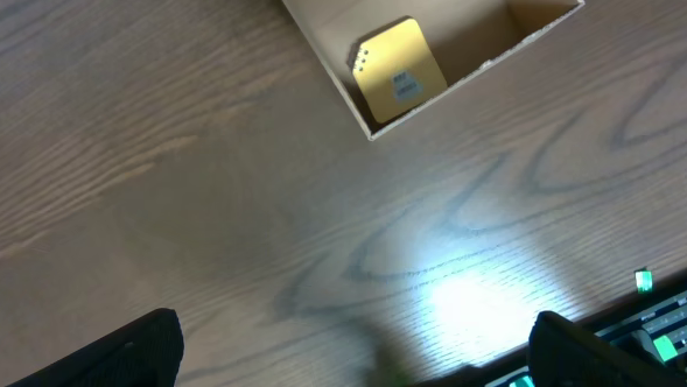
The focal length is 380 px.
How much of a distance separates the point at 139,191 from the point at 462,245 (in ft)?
1.208

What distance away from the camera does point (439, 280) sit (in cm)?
41.2

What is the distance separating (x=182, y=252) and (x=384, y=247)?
0.762 ft

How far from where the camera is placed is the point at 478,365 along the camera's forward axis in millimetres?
418

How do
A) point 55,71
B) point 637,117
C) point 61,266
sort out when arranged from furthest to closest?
point 61,266 → point 55,71 → point 637,117

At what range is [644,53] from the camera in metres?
0.366

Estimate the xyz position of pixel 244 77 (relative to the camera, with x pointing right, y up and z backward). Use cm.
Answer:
(-10.6, 12.5, -41.0)

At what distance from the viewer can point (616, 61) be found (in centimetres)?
37.0

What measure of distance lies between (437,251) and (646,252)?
21.7cm

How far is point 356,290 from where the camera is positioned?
42.4cm

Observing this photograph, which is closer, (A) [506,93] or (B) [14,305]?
(A) [506,93]

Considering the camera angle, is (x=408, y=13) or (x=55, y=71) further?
(x=55, y=71)

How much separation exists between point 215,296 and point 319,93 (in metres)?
0.261

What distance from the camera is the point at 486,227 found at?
1.315 ft

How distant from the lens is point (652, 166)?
377mm

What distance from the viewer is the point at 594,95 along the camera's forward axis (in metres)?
0.375

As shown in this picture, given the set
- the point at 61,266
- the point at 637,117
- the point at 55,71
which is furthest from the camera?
the point at 61,266

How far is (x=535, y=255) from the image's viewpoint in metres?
0.399

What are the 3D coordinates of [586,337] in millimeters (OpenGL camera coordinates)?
(50, -29, -75)

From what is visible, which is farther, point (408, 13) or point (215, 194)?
point (215, 194)

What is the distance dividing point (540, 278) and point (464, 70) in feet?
0.770

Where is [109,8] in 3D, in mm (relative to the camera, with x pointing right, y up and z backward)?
(-256, 202, -416)

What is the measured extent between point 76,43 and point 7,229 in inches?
9.39
